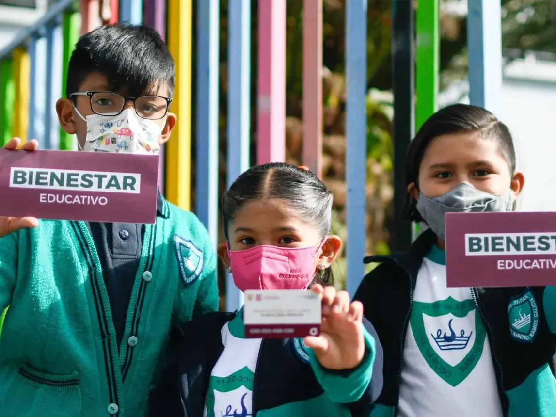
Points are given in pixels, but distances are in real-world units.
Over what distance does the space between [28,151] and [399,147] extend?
1.38 metres

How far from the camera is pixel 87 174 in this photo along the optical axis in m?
1.86

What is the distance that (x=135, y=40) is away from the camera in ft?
7.93

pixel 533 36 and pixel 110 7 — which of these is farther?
pixel 533 36

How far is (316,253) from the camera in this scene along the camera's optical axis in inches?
82.1

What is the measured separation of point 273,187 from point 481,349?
69 centimetres

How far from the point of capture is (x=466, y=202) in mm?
2080

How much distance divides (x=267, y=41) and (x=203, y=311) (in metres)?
1.22

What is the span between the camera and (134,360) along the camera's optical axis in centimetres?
215

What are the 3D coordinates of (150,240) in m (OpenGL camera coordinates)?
(-0.37, -0.09, -2.26)

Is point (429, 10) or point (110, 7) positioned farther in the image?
point (110, 7)

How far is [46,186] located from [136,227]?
0.45 metres

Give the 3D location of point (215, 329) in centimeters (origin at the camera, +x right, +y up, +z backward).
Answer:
(-17, -33, -214)

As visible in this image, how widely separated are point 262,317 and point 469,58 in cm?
131

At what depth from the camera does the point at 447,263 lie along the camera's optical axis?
179 cm

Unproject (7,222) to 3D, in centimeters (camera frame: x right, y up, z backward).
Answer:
(-63, -3, -185)

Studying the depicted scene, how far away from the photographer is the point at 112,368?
213cm

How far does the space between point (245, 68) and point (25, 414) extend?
5.44 feet

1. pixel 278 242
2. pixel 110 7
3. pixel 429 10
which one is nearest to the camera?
pixel 278 242

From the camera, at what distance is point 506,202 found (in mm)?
2145

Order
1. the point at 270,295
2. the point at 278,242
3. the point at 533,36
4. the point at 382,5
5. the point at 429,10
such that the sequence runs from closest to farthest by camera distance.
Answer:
the point at 270,295
the point at 278,242
the point at 429,10
the point at 382,5
the point at 533,36

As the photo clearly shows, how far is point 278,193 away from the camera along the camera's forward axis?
2104mm

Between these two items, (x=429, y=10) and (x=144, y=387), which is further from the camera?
(x=429, y=10)
